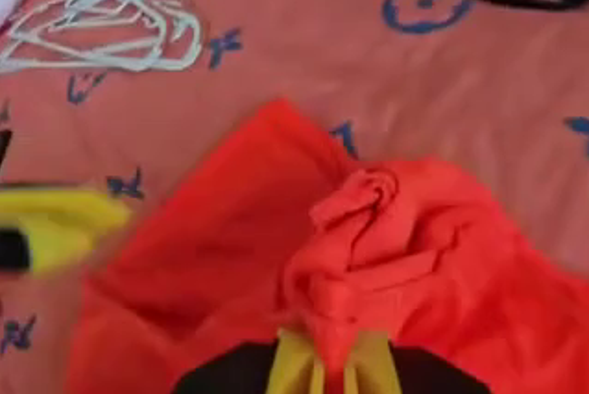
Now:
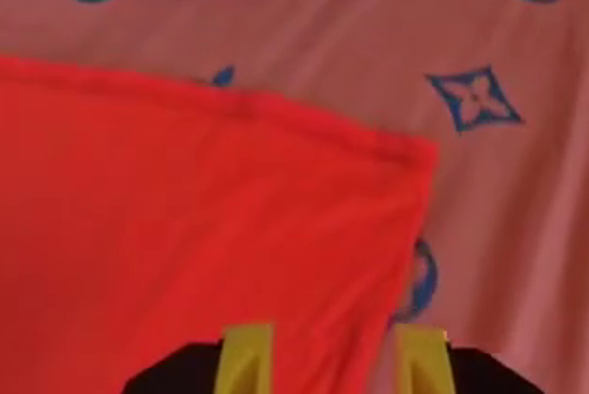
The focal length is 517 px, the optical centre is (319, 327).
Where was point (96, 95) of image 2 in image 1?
[470, 138]
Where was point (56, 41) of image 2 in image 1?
[394, 77]
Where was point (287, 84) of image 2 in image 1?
out of view
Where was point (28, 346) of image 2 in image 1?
out of view
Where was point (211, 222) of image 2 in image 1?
out of view
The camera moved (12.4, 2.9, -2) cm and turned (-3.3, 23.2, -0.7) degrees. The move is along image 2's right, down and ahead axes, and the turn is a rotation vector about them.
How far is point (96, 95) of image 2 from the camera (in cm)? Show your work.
In image 1: (470, 138)
Lens distortion: too large to triangulate
Depth ≈ 31.8 cm
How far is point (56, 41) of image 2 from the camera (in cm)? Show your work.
In image 1: (394, 77)
Lens distortion: too large to triangulate
Depth ≈ 33.6 cm
